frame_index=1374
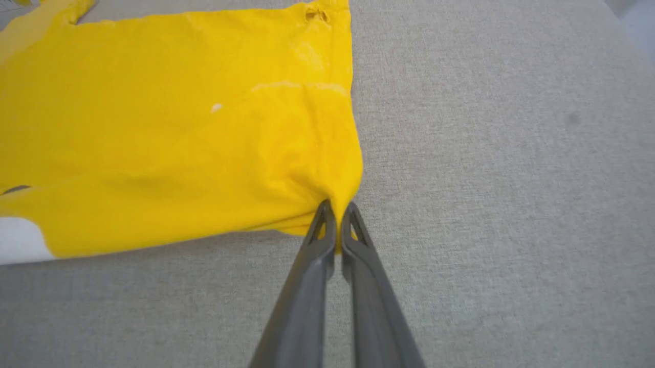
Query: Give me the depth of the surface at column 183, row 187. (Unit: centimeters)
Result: 16.5 cm.
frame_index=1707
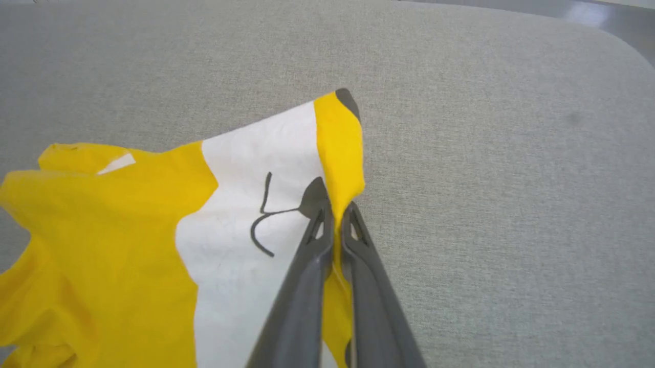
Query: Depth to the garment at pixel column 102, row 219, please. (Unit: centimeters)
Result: 15.1 cm.
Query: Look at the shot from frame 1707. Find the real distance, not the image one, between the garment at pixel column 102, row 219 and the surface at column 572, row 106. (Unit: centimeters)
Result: 38.0 cm.
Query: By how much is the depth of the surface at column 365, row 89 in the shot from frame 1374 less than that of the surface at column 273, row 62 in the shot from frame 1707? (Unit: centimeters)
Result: 3.7 cm.
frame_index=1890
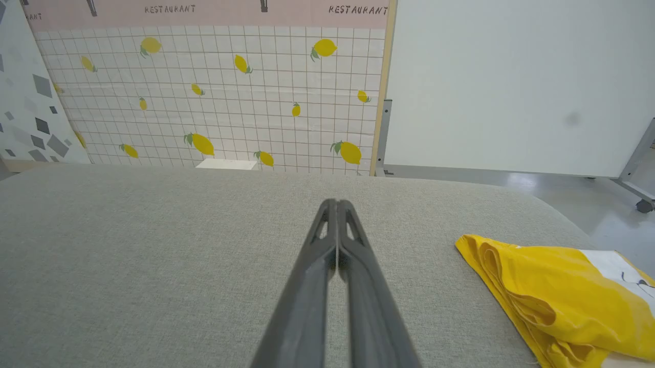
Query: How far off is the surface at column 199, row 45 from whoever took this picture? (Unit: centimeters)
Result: 82.6 cm.
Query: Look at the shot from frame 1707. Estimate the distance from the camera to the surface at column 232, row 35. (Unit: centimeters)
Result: 26.0 cm.
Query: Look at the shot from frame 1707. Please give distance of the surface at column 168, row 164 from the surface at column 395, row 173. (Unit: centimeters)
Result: 15.6 cm.
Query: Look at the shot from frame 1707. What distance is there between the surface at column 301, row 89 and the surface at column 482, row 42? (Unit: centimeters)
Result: 20.1 cm.
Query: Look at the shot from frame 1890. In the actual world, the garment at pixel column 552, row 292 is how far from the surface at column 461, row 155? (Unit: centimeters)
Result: 101.4 cm.
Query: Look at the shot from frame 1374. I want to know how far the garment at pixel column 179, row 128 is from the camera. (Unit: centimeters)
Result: 19.1 cm.
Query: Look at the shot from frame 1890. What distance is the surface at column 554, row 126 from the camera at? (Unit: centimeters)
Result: 103.2 cm.
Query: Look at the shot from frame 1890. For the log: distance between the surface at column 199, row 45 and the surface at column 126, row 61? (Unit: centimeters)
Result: 29.7 cm.
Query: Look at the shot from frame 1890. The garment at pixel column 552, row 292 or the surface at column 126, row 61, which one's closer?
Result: The garment at pixel column 552, row 292.
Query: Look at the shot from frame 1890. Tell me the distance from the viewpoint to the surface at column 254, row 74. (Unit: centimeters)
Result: 86.1 cm.
